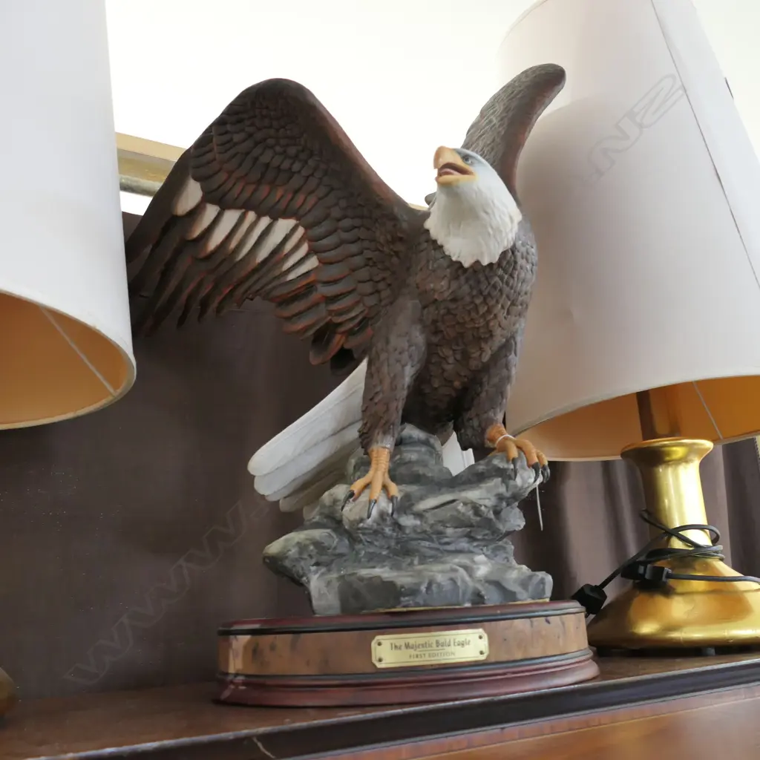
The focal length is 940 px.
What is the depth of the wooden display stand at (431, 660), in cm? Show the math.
Endpoints: (217, 670), (589, 646)
Real size ~ 31.7 cm
Size in pixels = sqrt((589 - 217)**2 + (670 - 646)**2) = 373 px
Depth = focal length * real size / size in pixels = 940 * 31.7 / 373 = 79.9 cm
